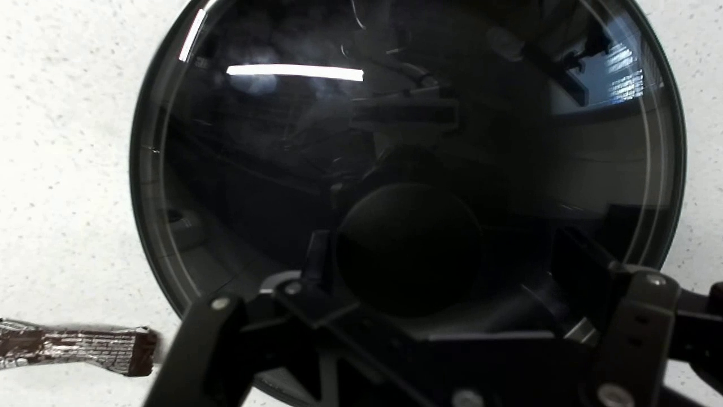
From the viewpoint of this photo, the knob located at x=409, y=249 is 14.9 cm away.
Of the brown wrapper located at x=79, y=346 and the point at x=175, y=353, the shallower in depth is the point at x=175, y=353.
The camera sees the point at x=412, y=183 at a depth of 14.8 cm.
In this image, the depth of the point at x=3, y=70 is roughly 25.9 cm.
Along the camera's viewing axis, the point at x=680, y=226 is 28.2 cm out.
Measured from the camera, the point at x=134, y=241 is 29.2 cm away.
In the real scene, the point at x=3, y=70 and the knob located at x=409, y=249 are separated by 28.4 cm, point to point.
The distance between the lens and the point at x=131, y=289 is 30.4 cm.
